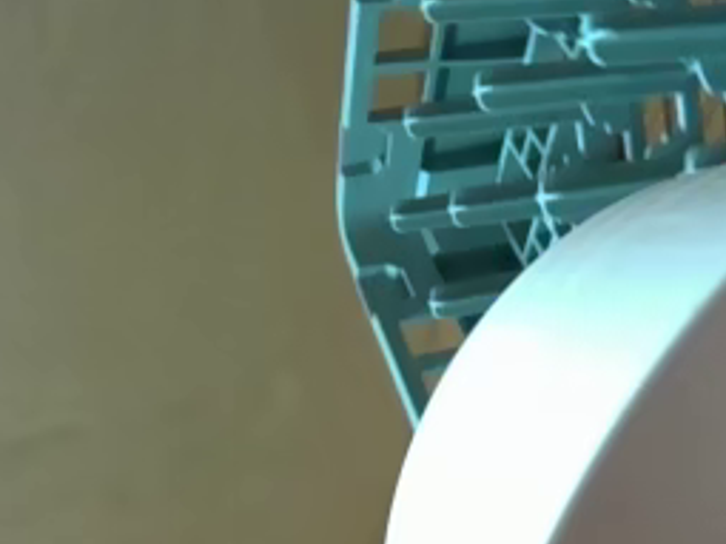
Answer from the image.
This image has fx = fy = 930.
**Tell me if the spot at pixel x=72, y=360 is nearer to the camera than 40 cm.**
no

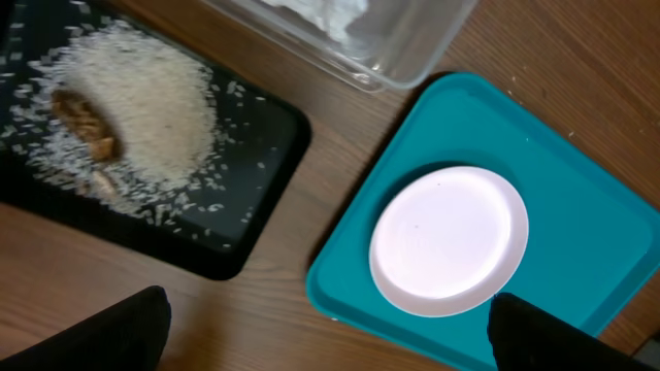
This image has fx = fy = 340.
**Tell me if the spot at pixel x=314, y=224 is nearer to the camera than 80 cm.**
yes

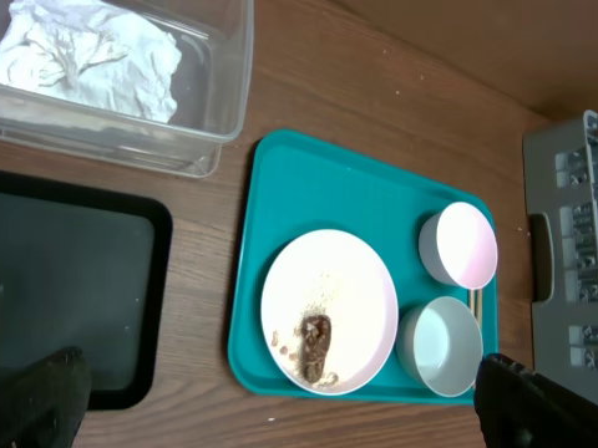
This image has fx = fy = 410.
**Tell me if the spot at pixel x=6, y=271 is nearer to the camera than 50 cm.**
yes

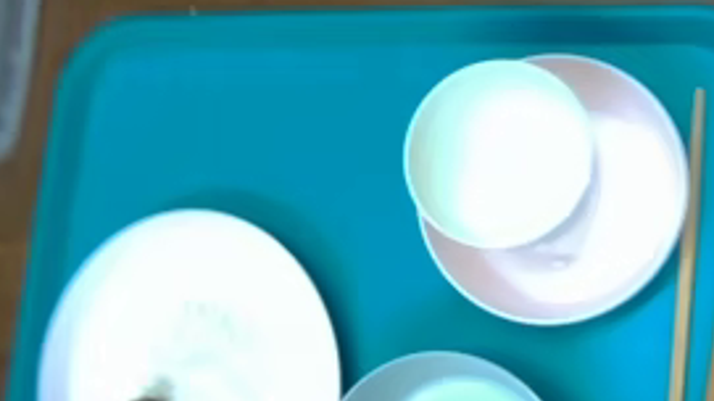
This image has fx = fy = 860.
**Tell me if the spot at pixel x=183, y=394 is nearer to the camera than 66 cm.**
yes

